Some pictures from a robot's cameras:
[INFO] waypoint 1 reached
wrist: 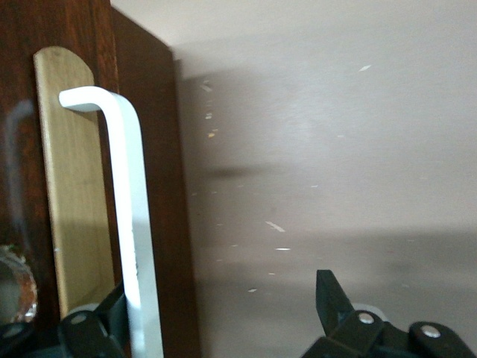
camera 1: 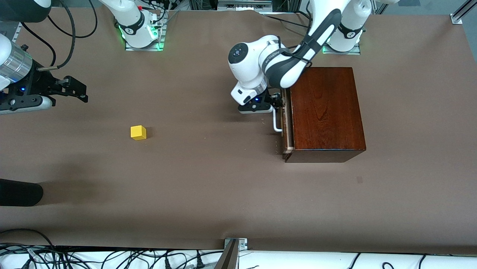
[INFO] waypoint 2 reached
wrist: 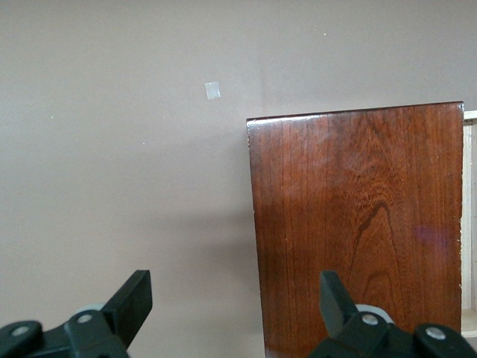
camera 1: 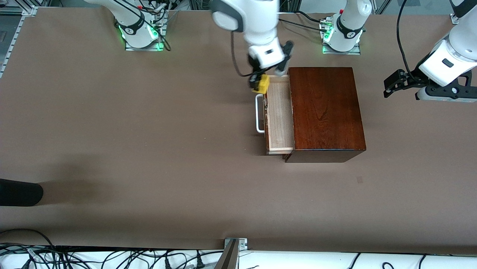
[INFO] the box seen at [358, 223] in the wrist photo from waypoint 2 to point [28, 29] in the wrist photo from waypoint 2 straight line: 65.4 cm.
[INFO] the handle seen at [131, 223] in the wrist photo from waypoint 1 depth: 12.3 cm.
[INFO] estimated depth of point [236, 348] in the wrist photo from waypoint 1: 27.8 cm.
